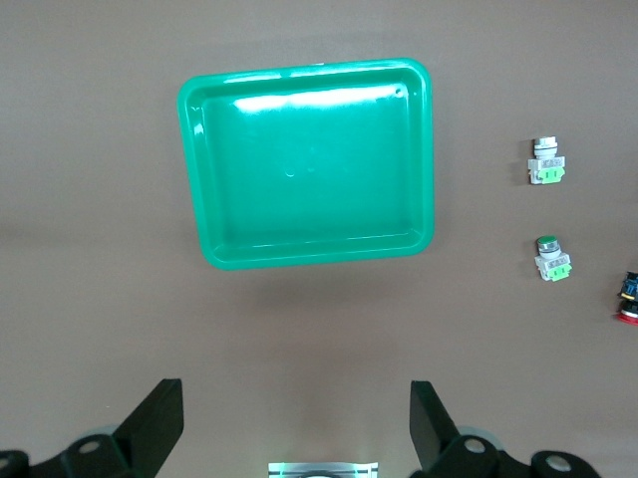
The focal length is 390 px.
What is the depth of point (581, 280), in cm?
59.8
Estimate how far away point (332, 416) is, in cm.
65.9
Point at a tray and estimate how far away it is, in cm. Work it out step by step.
Pixel: (309, 158)
Opposite edges: (189, 174), (433, 154)
Size in pixels = sqrt((433 - 189)^2 + (174 - 154)^2) = 245 px
Actual size: about 33.2 cm
Distance = focal length * actual size / size in pixels = 390 * 33.2 / 245 = 52.8 cm
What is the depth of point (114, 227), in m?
0.57
